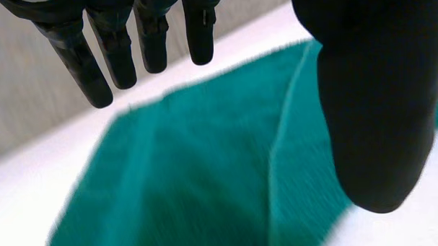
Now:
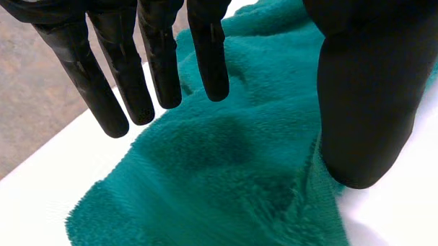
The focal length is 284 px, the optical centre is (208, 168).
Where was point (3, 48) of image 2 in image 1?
[21, 43]
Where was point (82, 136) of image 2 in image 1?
[82, 138]
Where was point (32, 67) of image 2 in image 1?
[44, 64]
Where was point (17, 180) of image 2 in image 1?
[12, 169]
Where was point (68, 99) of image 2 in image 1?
[73, 98]
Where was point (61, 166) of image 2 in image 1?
[58, 163]
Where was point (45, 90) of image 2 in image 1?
[53, 87]
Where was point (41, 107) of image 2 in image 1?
[46, 102]
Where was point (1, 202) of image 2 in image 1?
out of view
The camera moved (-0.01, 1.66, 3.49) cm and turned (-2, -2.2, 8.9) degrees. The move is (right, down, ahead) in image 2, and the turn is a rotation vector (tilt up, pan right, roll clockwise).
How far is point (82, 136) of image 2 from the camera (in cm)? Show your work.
In image 1: (82, 138)
Lens distortion: small
Without the rotation = (82, 138) rotated by (2, 2.2, -8.9) degrees = (91, 147)
Shift in y = 147 - 136 = 11 px
Pixels from centre = 147 - 168 = -21 px
Depth = (focal length * move down - pixels from centre * move ahead) / shift = (284 * 1.66 - (-21) * 3.49) / 11 = (471.44 - (-73.29)) / 11 = 544.73 / 11 = 49.5 cm
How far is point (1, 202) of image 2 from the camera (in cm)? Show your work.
In image 1: out of view, so can't triangulate
Depth ≈ 46.6 cm
